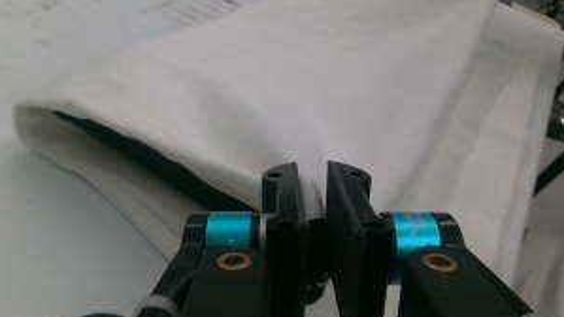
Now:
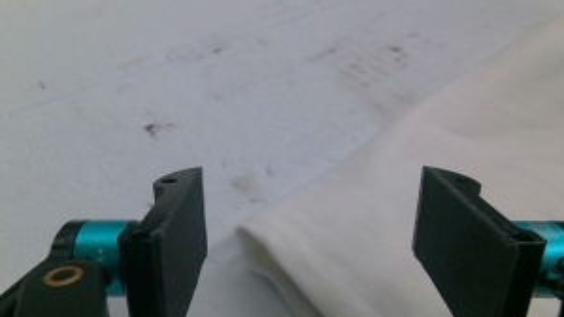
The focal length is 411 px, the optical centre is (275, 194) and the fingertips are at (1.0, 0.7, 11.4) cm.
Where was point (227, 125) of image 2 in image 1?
[54, 65]
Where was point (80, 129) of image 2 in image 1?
out of view
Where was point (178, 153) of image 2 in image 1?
[0, 89]
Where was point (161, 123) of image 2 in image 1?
out of view
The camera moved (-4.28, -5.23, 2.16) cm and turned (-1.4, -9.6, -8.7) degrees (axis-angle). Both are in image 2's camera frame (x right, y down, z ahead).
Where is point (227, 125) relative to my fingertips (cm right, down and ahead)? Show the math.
In image 1: (54, 65)
Lens distortion: small
With the camera's turn undone = (54, 65) rotated by (1.4, 9.6, 8.7) degrees = (155, 38)
Parallax in y = 38 - 125 = -87 px
Pixels from centre = 38 - 194 = -156 px
Depth = (focal length · move down - pixels from centre · move ahead) / parallax = (411 · (-5.23) - (-156) · 2.16) / (-87) = (-2149.53 - (-336.96)) / (-87) = -1812.57 / (-87) = 20.8 cm
Right of the camera = (x - centre x) · depth / focal length = (227 - 275) · 20.8 / 411 = -2.4 cm
Down from the camera = (y - centre y) · depth / focal length = (125 - 194) · 20.8 / 411 = -3.5 cm
From the fingertips = (right, down, depth) - fingertips = (-2.4, -3.5, 20.8) - (1.0, 0.7, 11.4) = (-3.4, -4.2, 9.4) cm
If I closed now, would that point be between the fingertips? no
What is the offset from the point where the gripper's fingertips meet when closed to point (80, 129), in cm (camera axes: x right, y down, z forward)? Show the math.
In image 1: out of view, so can't triangulate
Depth ≈ 18.3 cm
Right of the camera = (x - centre x) · depth / focal length = (80 - 275) · 18.3 / 411 = -8.7 cm
Down from the camera = (y - centre y) · depth / focal length = (129 - 194) · 18.3 / 411 = -2.9 cm
From the fingertips = (right, down, depth) - fingertips = (-8.7, -2.9, 18.3) - (1.0, 0.7, 11.4) = (-9.7, -3.6, 6.9) cm
If I closed now, would that point be between the fingertips? no
